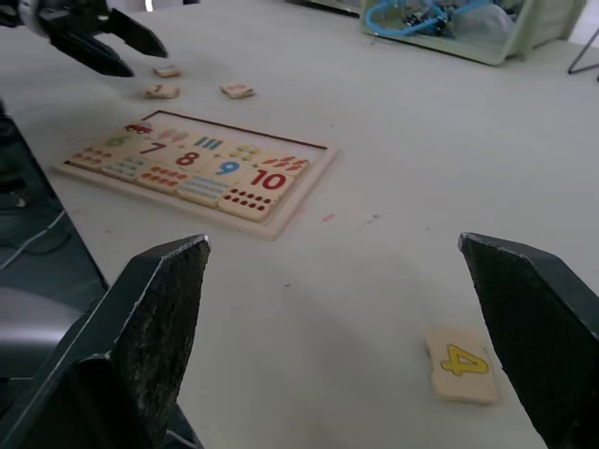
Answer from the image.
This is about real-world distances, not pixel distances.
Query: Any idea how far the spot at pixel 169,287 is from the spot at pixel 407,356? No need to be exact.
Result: about 13cm
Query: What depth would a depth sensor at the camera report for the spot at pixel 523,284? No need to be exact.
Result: about 7cm
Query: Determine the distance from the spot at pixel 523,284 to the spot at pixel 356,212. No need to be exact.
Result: about 18cm
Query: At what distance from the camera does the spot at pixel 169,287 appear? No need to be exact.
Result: about 7cm
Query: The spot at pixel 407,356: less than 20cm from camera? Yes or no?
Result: yes
